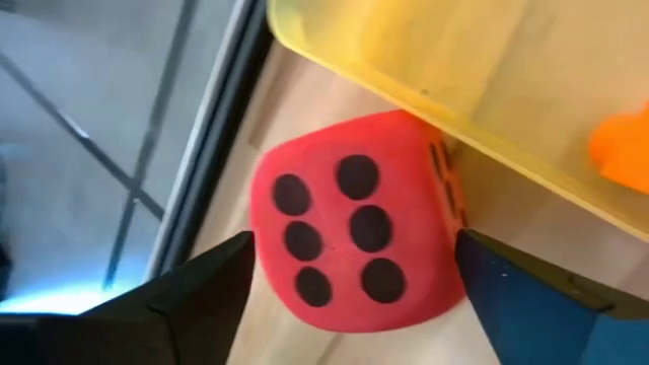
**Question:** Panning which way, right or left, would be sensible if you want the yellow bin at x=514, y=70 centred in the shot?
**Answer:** right

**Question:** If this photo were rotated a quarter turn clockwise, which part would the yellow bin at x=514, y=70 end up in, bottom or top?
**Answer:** bottom

